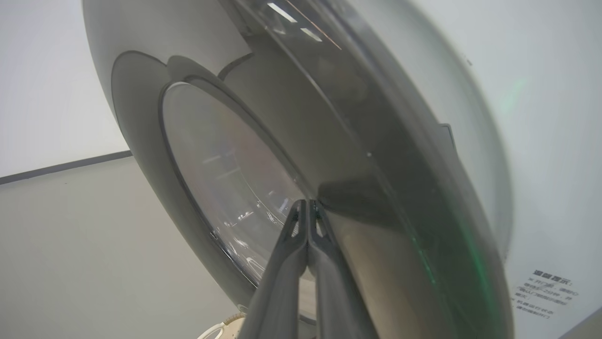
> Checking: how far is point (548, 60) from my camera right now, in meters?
approx. 0.085 meters
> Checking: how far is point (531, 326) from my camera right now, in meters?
approx. 0.144 meters
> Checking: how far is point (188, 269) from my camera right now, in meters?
approx. 0.711 meters
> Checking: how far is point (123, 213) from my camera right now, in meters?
approx. 0.966 meters
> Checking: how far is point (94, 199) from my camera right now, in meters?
approx. 1.073 meters
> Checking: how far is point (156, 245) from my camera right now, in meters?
approx. 0.798 meters
